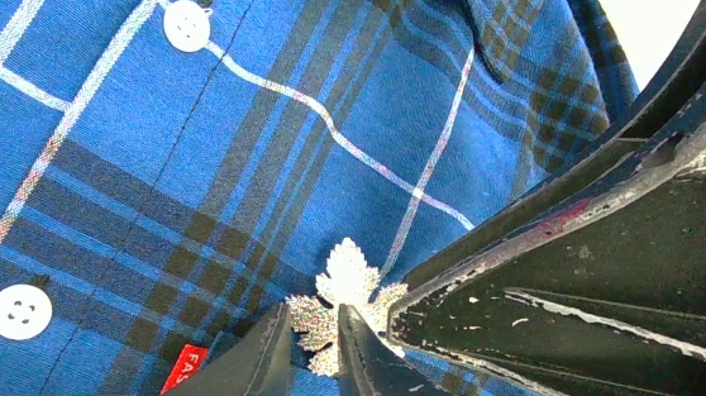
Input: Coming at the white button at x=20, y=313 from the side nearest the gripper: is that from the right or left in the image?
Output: right
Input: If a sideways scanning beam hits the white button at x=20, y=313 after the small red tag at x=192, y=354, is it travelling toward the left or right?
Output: left
